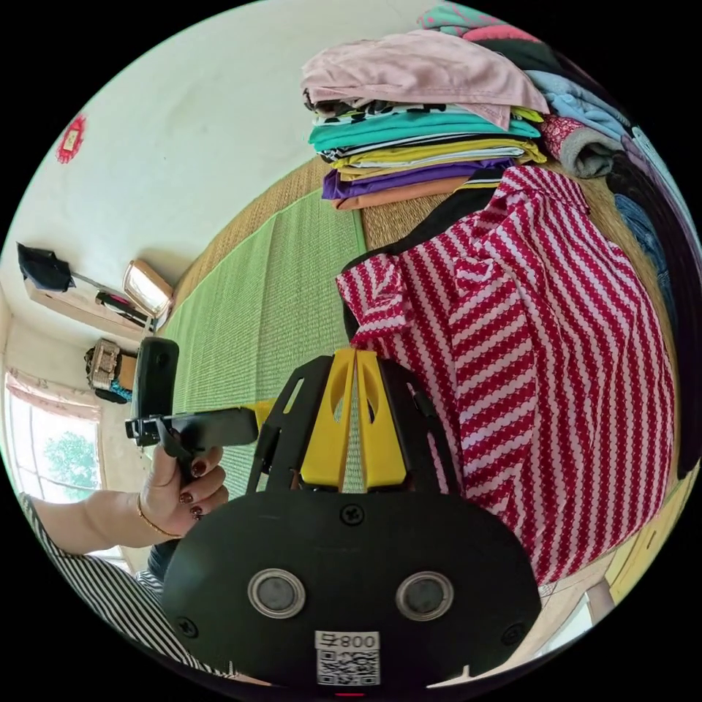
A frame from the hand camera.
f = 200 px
Q: Work out how much farther the spot at (263,287) lies from the camera than the spot at (358,303) does.
A: By about 16.7 centimetres.
Q: What's the distance to the spot at (399,324) from the camera position?
A: Roughly 14.6 centimetres from the viewpoint.
Q: Is the spot at (374,374) in front of the spot at (238,251), as seen from the camera?
A: yes
